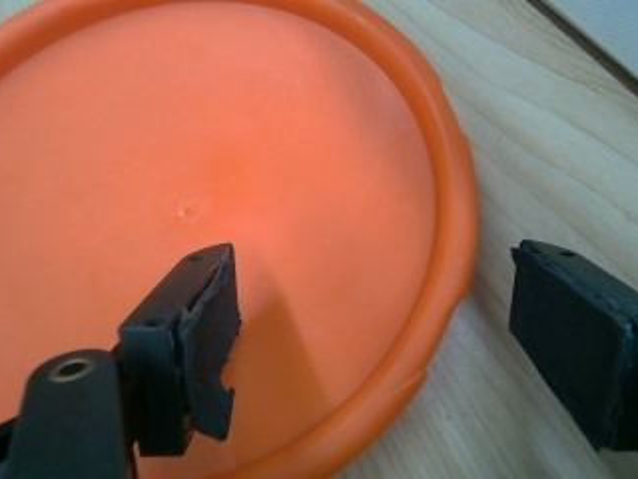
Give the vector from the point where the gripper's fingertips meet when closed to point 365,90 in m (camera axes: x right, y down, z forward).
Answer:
(-0.001, -0.049, 0.010)

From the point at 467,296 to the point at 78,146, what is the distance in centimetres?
11.5

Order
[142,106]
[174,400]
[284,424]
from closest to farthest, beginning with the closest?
[174,400], [284,424], [142,106]

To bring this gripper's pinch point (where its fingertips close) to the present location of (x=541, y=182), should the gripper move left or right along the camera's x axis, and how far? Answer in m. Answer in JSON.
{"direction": "right", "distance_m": 0.048}

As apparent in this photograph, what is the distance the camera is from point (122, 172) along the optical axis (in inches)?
4.65

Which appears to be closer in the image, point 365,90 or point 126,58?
point 365,90

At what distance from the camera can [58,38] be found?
0.16 m

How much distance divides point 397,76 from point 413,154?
0.03 metres

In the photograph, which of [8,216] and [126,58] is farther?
[126,58]

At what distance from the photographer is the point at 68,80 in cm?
14.4

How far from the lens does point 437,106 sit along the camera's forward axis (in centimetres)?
10.4

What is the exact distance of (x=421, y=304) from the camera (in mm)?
90

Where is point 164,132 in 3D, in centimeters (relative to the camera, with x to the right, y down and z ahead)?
(-4.4, -3.0, 12.5)

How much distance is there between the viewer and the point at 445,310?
9.5cm

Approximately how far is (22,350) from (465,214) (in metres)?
0.10

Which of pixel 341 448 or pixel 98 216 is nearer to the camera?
pixel 341 448

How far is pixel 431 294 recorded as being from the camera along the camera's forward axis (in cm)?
9.1

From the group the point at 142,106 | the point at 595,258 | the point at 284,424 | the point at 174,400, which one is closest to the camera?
the point at 174,400

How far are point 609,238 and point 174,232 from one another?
0.11m

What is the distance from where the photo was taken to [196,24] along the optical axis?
5.95 inches

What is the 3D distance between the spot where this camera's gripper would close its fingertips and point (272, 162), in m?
0.04

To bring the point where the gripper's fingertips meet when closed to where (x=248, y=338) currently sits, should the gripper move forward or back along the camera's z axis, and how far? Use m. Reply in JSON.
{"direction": "back", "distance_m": 0.020}

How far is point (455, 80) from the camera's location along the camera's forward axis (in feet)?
0.45

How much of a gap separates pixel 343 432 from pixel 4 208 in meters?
0.10

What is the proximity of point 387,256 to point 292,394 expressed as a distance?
0.04 m

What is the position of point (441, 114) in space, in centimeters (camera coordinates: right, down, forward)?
(3.0, -3.0, 10.3)

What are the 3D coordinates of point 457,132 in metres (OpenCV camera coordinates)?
(0.033, -0.026, 0.102)
